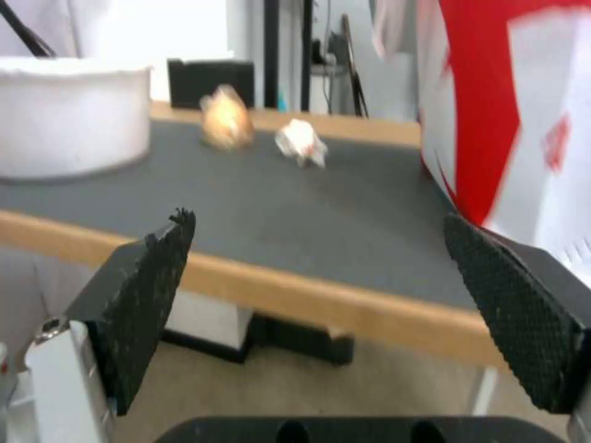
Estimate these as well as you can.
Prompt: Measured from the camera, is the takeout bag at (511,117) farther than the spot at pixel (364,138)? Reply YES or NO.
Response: NO

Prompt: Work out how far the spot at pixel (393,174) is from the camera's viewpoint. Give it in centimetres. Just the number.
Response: 40.3

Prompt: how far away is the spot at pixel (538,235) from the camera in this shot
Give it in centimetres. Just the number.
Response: 18.4

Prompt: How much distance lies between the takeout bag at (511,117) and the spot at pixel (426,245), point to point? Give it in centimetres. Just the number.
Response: 9.7

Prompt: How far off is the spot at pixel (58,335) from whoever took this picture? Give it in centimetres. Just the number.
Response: 7.0

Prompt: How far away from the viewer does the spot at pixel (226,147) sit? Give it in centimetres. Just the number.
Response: 47.7

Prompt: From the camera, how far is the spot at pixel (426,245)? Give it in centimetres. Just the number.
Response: 25.3

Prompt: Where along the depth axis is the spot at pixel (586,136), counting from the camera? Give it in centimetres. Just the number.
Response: 16.7

